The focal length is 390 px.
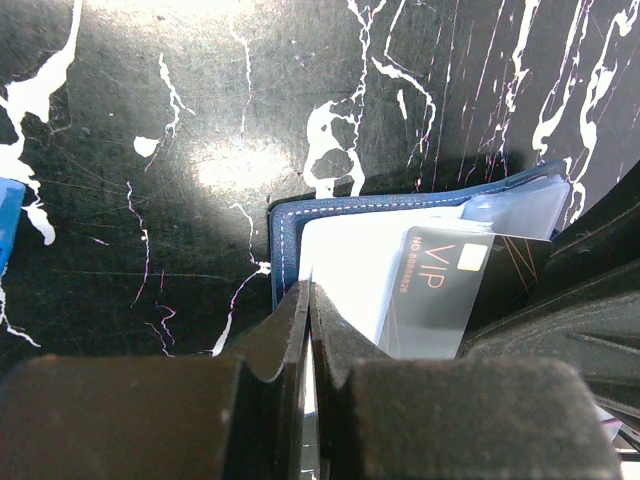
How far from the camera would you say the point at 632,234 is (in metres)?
0.133

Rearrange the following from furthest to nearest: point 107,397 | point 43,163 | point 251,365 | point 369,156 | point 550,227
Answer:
point 550,227, point 369,156, point 43,163, point 251,365, point 107,397

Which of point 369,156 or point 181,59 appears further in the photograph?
point 369,156

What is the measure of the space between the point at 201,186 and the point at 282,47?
1.86 inches

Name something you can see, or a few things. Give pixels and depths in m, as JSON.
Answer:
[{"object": "white card", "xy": [350, 260], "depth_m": 0.151}, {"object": "black VIP card", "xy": [450, 285], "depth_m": 0.152}, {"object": "holder", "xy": [283, 240], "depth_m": 0.137}, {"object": "bench", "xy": [150, 200], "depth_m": 0.112}]

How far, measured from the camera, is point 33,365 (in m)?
0.034

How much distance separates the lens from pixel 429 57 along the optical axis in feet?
0.467

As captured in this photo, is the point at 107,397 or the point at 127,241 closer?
the point at 107,397

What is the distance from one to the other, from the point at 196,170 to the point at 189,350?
6.4 centimetres

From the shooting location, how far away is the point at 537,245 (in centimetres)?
14.4

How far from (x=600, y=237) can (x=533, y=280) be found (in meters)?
0.026

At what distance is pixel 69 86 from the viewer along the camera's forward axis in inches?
3.61

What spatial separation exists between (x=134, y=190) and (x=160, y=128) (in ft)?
0.061

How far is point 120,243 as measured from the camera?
0.367 feet

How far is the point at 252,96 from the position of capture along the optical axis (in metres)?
0.115

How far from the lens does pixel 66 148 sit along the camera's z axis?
0.096 m

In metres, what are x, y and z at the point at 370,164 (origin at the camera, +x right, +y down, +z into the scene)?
(0.022, -0.030, 0.147)

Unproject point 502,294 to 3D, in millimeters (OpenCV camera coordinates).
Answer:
(73, 20, 150)
